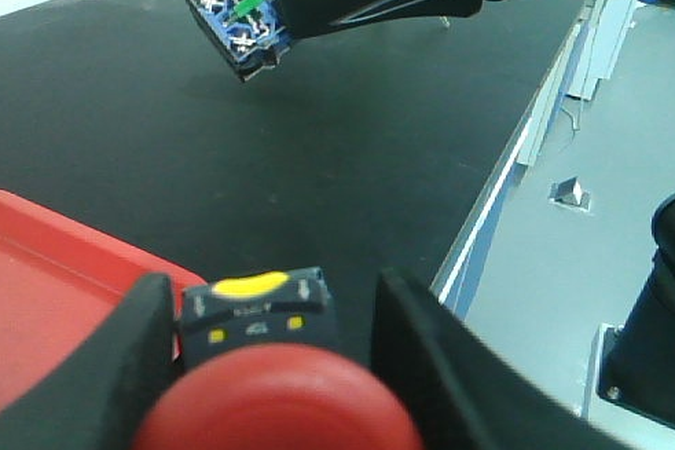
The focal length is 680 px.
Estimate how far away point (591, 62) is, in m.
2.683
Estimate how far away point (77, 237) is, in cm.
51.2
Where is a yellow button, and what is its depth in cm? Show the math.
Position in the image: (256, 286)
Edges: (214, 292), (284, 281)
Span in pixels = √((284 - 214)² + (292 - 281)²) = 71 px
Physical span ≈ 1.3 cm
Depth = focal length · physical span / span in pixels = 680 · 1.3 / 71 = 12.5 cm
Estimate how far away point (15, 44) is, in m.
0.924
